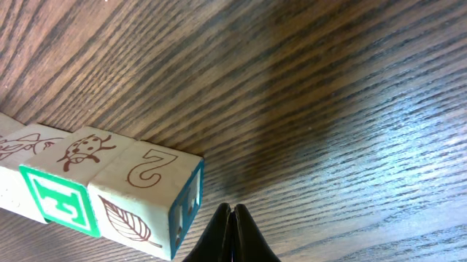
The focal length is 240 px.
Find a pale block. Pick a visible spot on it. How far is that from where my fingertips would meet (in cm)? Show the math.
Where the fingertips would meet: pixel (230, 216), depth ≈ 9.5 cm
Pale block: pixel (144, 190), depth ≈ 7.9 cm
Forward = object depth - fingertip depth = 7.9 - 9.5 = -1.6 cm
Right of the fingertips ≈ -2.9 cm
Down from the fingertips ≈ -1.5 cm
Distance = √(forward² + right² + down²) = √((-1.6)² + (-2.9)² + (-1.5)²) = 3.6 cm
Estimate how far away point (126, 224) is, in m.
0.082
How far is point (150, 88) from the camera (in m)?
0.089
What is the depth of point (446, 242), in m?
0.086
